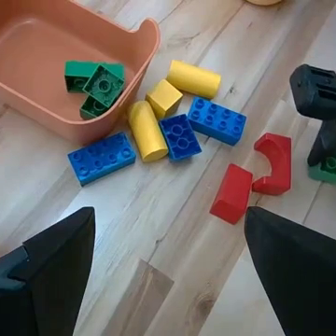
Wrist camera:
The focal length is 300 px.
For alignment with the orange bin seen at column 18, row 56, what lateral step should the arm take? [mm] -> 159 millimetres left
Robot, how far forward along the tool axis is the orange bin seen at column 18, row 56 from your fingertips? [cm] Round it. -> 29 centimetres
